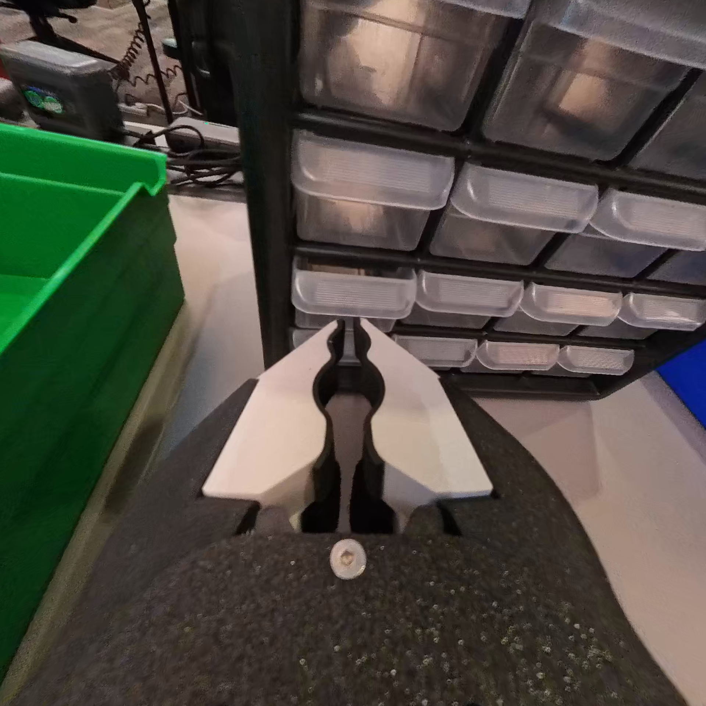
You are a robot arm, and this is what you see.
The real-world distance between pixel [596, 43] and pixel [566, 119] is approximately 1.7 cm.
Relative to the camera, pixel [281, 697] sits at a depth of 3.7 cm.
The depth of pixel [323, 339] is 11.6 cm.
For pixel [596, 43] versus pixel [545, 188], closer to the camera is pixel [596, 43].
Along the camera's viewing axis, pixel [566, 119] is 9.3 cm out.
